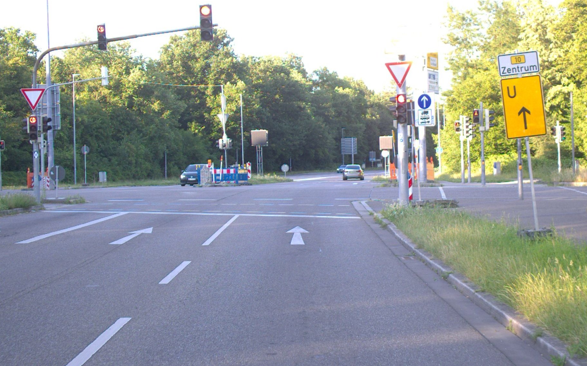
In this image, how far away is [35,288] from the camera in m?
13.0

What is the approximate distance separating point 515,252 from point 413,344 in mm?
5310

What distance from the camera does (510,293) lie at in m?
11.0

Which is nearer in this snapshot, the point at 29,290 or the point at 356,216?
the point at 29,290

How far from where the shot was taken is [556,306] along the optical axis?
952 cm

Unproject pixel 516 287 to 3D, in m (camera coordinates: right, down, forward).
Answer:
(2.17, 1.01, 10.76)

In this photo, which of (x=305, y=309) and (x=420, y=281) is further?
(x=420, y=281)

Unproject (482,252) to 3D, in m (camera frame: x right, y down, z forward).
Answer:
(2.41, 0.88, 14.06)

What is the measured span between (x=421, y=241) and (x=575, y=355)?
36.8ft

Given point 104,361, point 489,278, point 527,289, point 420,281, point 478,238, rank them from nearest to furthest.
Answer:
point 104,361, point 527,289, point 489,278, point 420,281, point 478,238

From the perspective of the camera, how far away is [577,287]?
10.3m

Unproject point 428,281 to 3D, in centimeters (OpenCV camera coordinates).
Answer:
(168, 123, 1379)

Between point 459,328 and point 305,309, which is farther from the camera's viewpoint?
point 305,309

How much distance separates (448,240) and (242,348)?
805 centimetres

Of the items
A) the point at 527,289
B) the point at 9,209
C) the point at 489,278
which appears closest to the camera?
the point at 527,289

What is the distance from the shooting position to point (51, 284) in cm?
1341

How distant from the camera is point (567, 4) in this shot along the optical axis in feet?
252

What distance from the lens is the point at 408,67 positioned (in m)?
30.0

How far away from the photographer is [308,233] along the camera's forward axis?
22.4 m

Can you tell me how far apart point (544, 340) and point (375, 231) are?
45.8 feet

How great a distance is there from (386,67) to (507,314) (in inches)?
786

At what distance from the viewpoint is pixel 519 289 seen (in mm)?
10547

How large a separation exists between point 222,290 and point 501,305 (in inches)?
137
